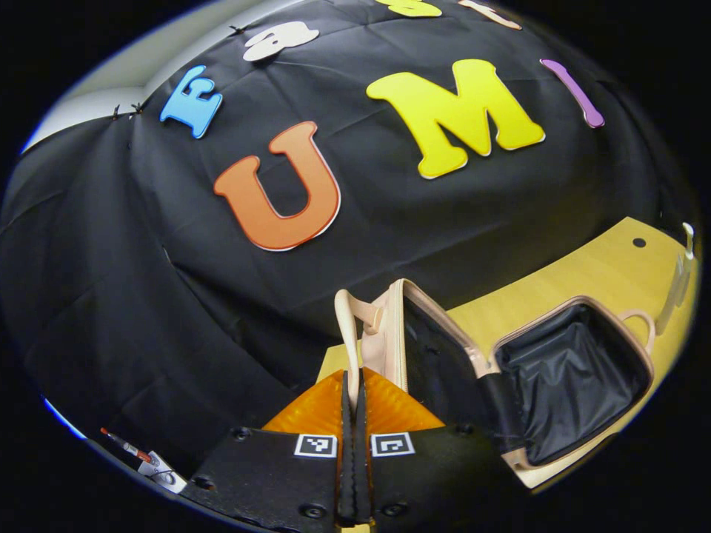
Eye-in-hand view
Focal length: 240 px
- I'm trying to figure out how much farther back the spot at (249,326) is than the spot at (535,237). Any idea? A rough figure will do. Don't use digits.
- One hundred eighty-six millimetres.
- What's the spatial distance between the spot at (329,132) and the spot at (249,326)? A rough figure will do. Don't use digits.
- Six hundred nine millimetres.
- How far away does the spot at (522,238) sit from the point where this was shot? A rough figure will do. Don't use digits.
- Four hundred thirty-eight millimetres.
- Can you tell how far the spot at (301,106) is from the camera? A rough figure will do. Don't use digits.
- Three hundred ninety-two millimetres.
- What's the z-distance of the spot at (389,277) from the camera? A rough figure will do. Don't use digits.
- Five hundred twenty-three millimetres.
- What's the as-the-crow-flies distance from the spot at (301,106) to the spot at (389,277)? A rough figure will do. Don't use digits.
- Four hundred eighty-seven millimetres.
